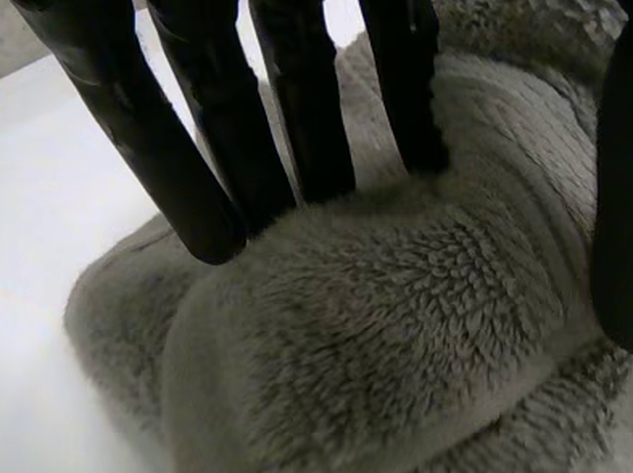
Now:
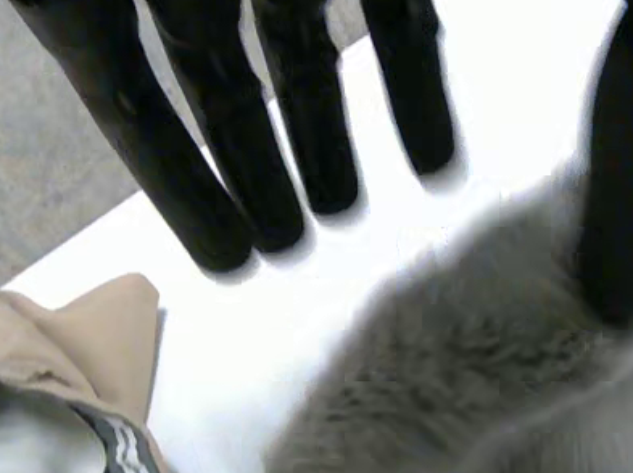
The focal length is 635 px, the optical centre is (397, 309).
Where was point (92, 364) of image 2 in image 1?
out of view
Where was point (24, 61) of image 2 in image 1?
out of view
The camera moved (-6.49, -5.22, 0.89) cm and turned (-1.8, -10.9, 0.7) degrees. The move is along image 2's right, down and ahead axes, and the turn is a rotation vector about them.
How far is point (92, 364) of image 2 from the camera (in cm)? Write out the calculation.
Match in image 1: out of view, so can't triangulate
Depth ≈ 27.5 cm
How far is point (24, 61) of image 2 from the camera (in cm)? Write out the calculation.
Match in image 1: out of view, so can't triangulate
Depth ≈ 44.2 cm
